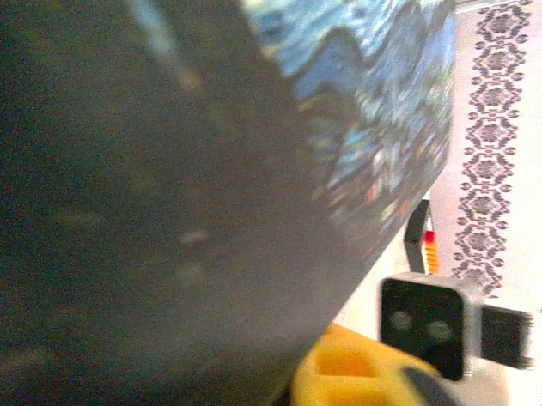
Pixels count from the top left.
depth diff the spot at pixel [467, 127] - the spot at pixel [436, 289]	41.9 centimetres
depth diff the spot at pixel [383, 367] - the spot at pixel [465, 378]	-8.4 centimetres
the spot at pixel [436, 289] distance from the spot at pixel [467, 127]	52.0 centimetres
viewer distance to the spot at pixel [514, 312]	14.6 centimetres
